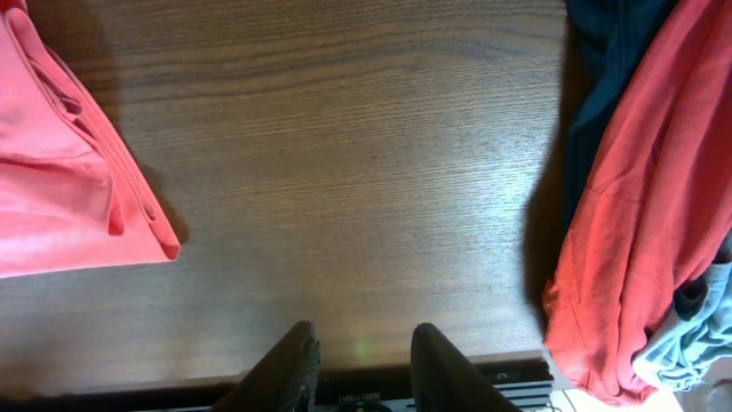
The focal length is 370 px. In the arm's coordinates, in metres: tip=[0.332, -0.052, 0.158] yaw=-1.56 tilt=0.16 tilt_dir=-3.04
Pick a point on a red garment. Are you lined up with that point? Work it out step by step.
Red garment: at (652, 222)
Where the gripper would land: (360, 113)
Gap right in the picture ≈ 0.179 m
Gap up in the picture ≈ -0.052 m
Picture right, in the arm's axes = (cos(yaw), sin(yaw)) = (cos(-1.56), sin(-1.56)) = (0.011, -1.000)
Picture up, in the arm's axes = (-sin(yaw), cos(yaw)) = (1.000, 0.011)
Move = gap right × picture right + gap up × picture up = 0.179 × (0.011, -1.000) + (-0.052) × (1.000, 0.011) = (-0.050, -0.180) m
Goal = tip + move = (0.332, -0.052) + (-0.050, -0.180) = (0.282, -0.232) m
Length of the move = √((-0.050)² + (-0.180)²) = 0.187 m
Lined up (within 0.02 m)? 0.187 ≥ 0.02, so no
